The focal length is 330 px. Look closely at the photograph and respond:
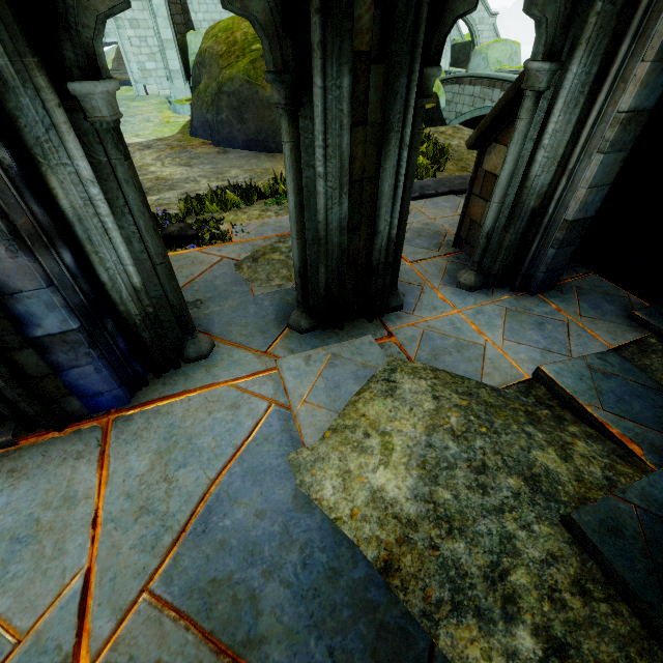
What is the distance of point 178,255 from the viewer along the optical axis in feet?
15.7

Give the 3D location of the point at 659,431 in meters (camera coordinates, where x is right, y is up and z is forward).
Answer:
(2.56, -0.78, 2.59)

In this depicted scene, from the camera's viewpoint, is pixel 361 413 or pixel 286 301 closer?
pixel 361 413

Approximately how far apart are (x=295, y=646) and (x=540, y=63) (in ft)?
14.4

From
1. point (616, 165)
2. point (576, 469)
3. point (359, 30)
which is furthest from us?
point (616, 165)

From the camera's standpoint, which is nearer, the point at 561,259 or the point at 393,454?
the point at 393,454

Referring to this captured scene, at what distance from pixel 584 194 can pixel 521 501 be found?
299 cm

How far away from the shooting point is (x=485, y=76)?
18.7 m

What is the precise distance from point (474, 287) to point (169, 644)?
4.17 m

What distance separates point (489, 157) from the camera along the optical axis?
4.01 metres

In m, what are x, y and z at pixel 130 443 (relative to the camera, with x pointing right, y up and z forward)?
(-1.59, -0.89, 2.62)

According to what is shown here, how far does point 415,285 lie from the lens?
425 cm

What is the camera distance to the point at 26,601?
1907 millimetres

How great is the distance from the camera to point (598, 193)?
10.8 feet

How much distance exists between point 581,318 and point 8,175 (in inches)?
198

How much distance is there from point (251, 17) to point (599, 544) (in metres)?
3.50

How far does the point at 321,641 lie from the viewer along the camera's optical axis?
1780mm

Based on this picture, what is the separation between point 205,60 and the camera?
36.4 feet

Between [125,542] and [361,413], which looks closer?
[125,542]

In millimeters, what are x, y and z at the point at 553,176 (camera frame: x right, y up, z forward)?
(2240, 1561, 3342)

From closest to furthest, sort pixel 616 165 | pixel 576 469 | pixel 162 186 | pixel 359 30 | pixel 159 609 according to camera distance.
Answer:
pixel 159 609
pixel 359 30
pixel 576 469
pixel 616 165
pixel 162 186

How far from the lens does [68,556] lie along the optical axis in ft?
6.78

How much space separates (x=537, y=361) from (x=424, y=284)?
1.57 metres
